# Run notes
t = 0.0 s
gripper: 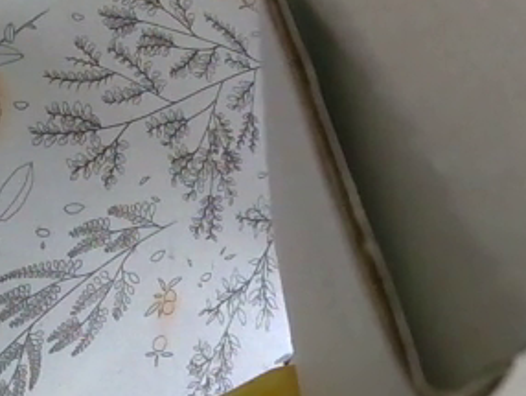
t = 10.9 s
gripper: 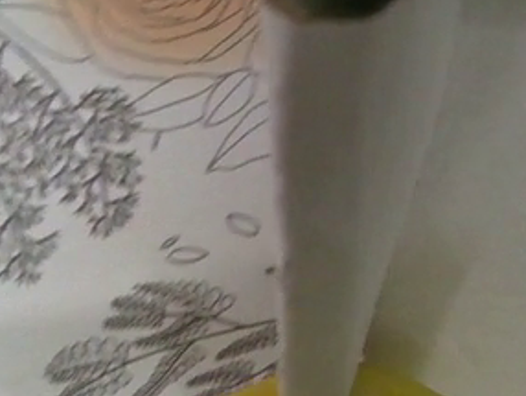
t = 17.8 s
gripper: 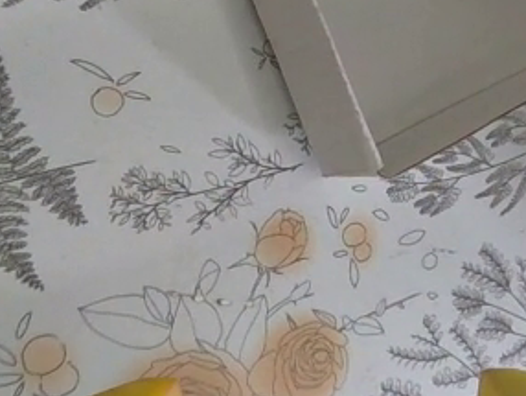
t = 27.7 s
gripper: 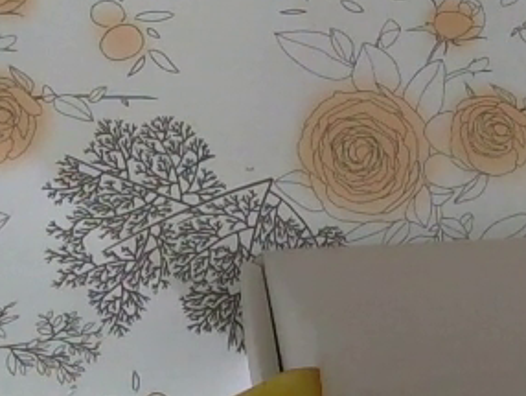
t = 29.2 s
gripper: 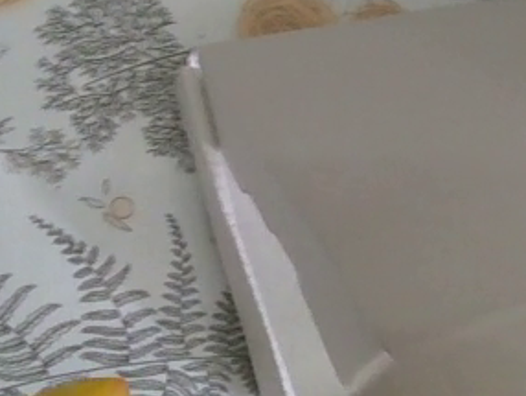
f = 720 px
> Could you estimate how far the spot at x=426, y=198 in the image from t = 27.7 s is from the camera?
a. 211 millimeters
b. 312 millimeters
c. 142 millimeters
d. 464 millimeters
a
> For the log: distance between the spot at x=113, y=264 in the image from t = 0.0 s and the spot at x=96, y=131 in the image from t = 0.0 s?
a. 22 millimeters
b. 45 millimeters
b
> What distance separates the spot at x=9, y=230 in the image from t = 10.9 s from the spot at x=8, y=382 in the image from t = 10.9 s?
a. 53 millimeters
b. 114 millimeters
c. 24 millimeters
c
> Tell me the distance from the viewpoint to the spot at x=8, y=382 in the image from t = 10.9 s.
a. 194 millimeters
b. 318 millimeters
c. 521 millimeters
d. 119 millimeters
d
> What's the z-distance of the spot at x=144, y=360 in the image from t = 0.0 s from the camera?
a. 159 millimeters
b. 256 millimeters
b
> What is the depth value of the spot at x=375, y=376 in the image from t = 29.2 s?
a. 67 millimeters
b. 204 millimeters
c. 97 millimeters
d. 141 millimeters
d
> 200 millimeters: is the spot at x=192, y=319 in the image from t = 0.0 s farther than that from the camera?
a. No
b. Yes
b
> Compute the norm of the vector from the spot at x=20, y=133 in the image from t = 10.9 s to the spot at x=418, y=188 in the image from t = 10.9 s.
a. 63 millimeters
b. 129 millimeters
a
